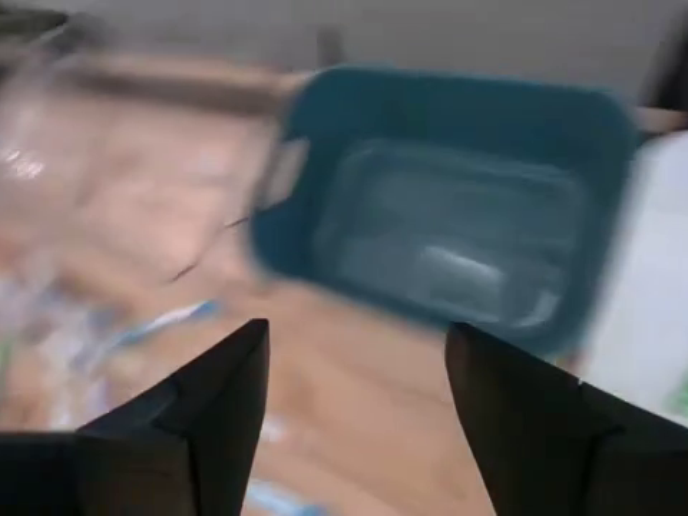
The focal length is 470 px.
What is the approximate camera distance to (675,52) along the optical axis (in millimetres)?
291

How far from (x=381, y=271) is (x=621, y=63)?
0.209m

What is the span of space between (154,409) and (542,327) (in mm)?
275

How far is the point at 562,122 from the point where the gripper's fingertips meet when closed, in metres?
0.217

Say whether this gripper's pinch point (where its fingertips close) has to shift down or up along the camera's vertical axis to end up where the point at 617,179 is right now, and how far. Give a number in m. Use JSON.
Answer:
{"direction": "up", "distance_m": 0.059}

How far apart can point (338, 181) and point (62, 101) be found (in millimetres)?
389

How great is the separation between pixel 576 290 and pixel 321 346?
172mm

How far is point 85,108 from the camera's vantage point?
50.7cm

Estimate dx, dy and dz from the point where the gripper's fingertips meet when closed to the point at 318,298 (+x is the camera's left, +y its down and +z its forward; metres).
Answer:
(0.023, 0.012, 0.245)

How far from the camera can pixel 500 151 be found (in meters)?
0.313

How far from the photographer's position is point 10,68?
56.6cm

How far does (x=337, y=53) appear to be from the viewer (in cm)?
39.4

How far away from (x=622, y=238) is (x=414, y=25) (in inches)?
9.71

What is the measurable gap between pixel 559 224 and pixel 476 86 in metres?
0.104

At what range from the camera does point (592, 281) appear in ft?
0.760

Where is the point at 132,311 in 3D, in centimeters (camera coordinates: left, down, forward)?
(19.4, 4.9, 41.4)

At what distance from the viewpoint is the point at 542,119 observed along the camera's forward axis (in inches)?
10.63

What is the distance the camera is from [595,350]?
0.930 ft

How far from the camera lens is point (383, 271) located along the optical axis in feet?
1.107

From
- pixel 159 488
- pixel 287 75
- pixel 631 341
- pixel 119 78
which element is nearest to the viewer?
pixel 159 488

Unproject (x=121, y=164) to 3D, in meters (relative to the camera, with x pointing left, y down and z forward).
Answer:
(0.231, -0.097, 0.466)

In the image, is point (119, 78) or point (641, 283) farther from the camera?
point (119, 78)

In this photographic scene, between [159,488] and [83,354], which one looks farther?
[83,354]

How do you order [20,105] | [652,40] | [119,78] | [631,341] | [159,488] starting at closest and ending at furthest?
1. [159,488]
2. [631,341]
3. [652,40]
4. [119,78]
5. [20,105]

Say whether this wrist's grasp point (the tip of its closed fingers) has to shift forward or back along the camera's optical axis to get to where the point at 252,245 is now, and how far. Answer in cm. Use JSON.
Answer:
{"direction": "forward", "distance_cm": 17.9}

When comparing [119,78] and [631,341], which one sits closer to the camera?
[631,341]

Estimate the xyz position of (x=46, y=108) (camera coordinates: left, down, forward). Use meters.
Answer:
(0.357, -0.180, 0.533)
